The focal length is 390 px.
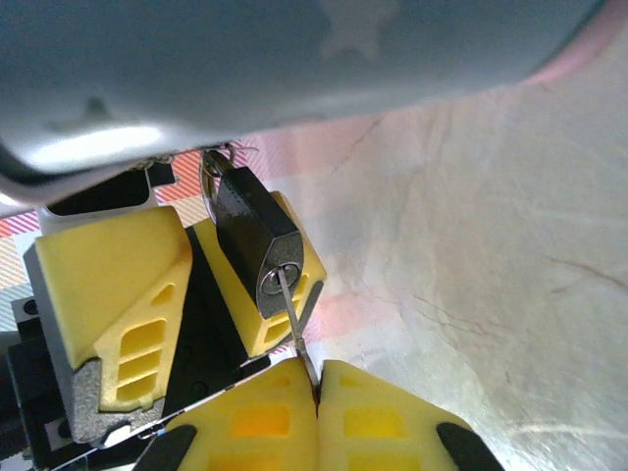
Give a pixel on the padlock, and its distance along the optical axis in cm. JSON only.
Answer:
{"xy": [250, 231], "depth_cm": 11.3}

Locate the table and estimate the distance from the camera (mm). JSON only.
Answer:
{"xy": [471, 245], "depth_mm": 74}

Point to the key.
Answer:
(294, 324)

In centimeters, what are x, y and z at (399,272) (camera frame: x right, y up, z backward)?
(2.6, -1.0, -11.3)

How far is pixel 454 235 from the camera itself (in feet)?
0.260

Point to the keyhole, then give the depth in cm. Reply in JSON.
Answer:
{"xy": [278, 279], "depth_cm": 11.4}

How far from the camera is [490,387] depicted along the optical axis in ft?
0.261

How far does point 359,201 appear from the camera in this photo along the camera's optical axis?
133 mm

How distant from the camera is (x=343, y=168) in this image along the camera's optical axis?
140 millimetres

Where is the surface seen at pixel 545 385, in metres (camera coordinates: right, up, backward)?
(0.039, -0.024, -0.063)

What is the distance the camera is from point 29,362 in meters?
0.127

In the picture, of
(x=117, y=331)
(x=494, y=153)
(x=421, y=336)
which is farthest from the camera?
(x=421, y=336)

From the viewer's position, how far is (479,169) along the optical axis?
0.218 feet

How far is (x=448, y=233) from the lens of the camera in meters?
0.081

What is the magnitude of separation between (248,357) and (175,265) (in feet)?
0.228

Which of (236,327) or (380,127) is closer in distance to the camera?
(380,127)

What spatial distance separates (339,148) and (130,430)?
0.381 feet

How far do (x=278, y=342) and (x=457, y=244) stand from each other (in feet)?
0.283

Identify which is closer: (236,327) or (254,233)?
(254,233)

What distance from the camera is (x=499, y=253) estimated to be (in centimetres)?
6.6

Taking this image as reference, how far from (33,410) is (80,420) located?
0.136ft
